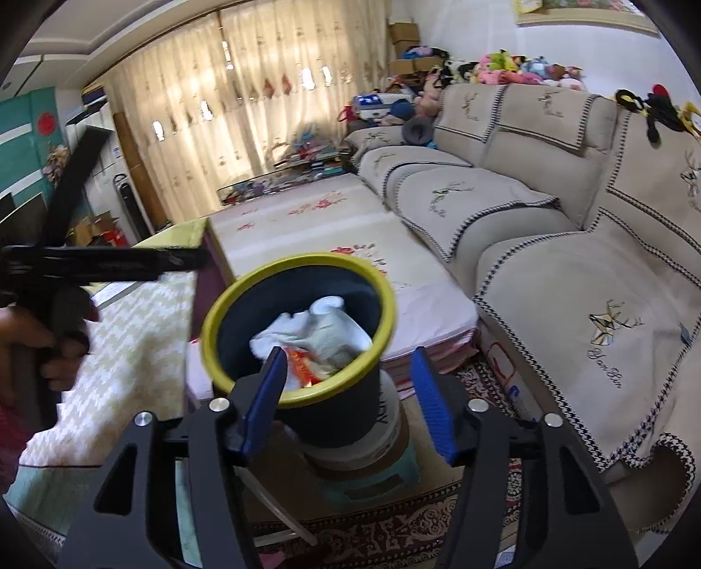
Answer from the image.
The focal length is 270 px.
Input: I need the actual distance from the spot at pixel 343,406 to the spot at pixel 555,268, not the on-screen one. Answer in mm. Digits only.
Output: 600
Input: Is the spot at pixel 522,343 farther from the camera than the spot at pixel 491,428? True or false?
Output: true
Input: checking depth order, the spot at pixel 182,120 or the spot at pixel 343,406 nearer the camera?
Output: spot at pixel 343,406
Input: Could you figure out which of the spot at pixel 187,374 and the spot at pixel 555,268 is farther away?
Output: spot at pixel 555,268
